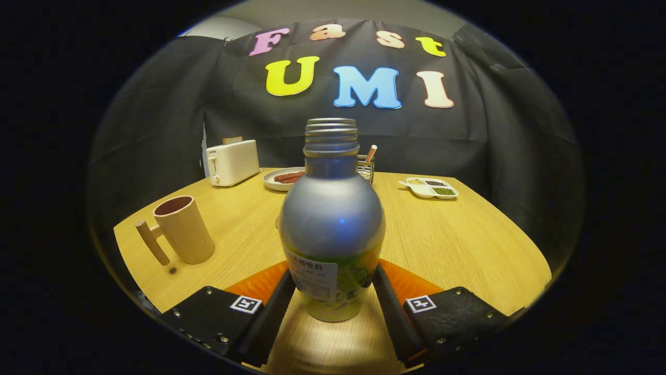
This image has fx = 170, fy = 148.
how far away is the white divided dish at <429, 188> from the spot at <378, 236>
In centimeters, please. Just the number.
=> 41.1
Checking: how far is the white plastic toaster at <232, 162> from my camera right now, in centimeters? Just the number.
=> 52.0
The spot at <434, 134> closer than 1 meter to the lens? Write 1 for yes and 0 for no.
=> 1
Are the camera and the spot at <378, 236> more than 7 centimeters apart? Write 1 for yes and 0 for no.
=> 1
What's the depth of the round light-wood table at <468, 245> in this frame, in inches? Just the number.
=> 8.5
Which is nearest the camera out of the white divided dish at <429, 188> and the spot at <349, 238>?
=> spot at <349, 238>
